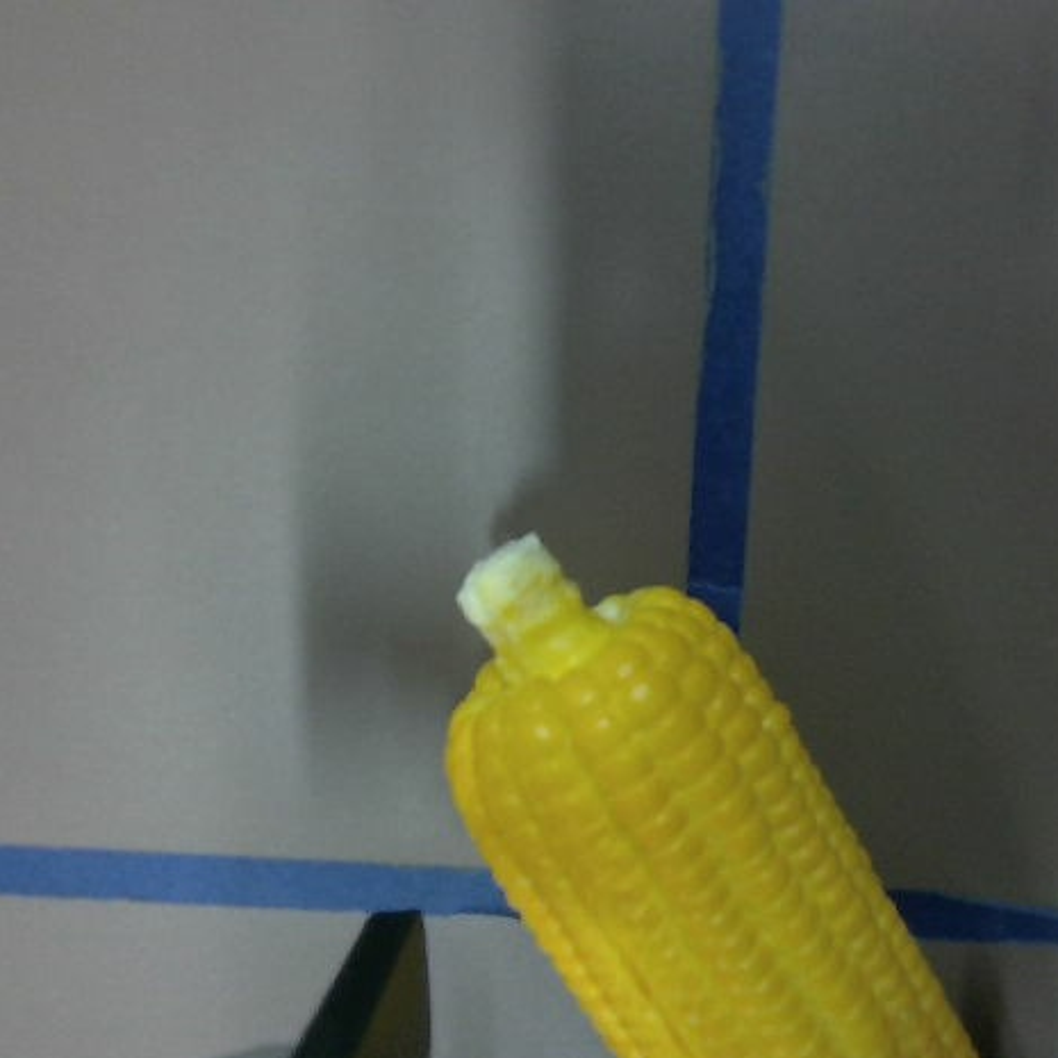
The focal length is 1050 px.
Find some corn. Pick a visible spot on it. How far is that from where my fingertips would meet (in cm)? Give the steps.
Where the fingertips would meet: pixel (741, 928), depth ≈ 16.0 cm
Corn: pixel (645, 806), depth ≈ 14.2 cm
Ahead = object depth - fingertip depth = 14.2 - 16.0 = -1.8 cm
Right of the fingertips ≈ -1.4 cm
Down from the fingertips ≈ -2.3 cm
Total distance = √(ahead² + right² + down²) = √((-1.8)² + (-1.4)² + (-2.3)²) = 3.2 cm
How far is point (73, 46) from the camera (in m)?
0.169
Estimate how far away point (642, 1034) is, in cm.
15.1
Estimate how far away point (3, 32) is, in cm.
16.9
